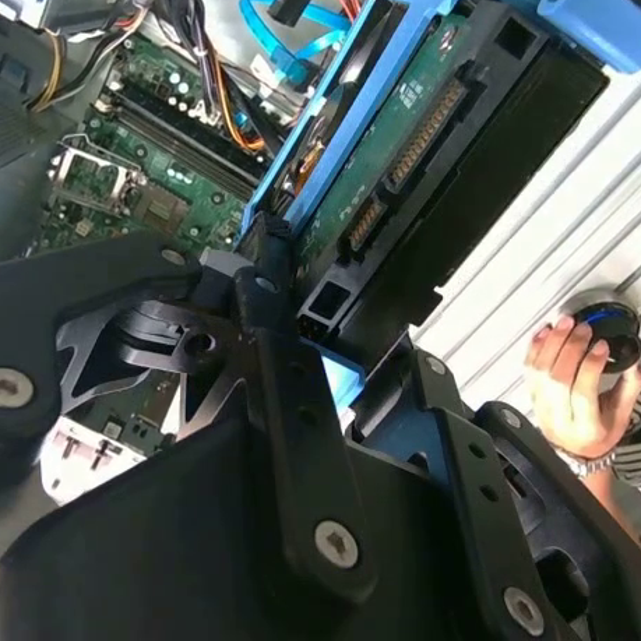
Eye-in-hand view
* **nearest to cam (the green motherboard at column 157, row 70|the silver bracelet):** the green motherboard
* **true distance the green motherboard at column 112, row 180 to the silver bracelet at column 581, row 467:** 52.9 cm
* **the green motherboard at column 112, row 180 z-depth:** 47.9 cm
